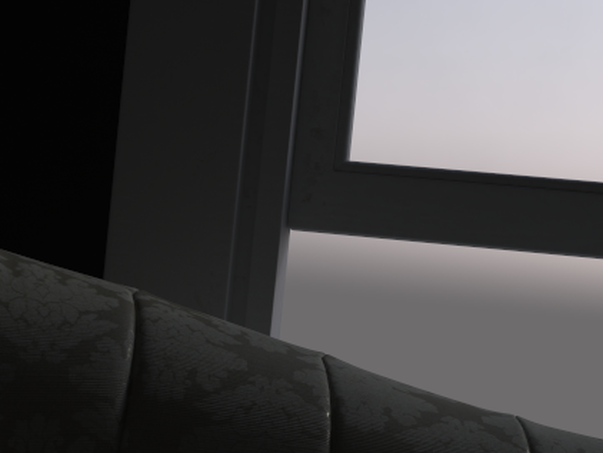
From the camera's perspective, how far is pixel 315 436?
4.00 ft

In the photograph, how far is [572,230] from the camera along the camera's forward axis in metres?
1.78

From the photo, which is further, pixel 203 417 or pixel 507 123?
pixel 507 123

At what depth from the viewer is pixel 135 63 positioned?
1783 mm

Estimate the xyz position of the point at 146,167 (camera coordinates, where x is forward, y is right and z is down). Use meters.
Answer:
(1.77, -0.22, -0.08)

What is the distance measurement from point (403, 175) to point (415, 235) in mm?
87

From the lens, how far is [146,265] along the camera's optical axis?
1762 mm

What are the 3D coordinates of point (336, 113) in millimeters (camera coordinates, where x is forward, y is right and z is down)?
(1828, 50, -160)

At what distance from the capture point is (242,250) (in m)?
1.80

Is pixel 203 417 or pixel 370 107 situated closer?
pixel 203 417

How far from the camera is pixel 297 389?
1264mm

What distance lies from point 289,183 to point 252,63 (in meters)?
0.18

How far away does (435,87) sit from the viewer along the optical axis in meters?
1.84

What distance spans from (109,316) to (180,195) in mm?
513

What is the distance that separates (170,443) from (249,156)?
69 centimetres

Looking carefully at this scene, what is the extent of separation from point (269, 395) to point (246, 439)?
6cm

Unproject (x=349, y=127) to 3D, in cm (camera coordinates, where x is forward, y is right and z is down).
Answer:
(183, 7, -14)

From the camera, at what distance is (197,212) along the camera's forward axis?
1759 millimetres

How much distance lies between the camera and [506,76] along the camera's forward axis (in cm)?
183

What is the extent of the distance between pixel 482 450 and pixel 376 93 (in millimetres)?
733
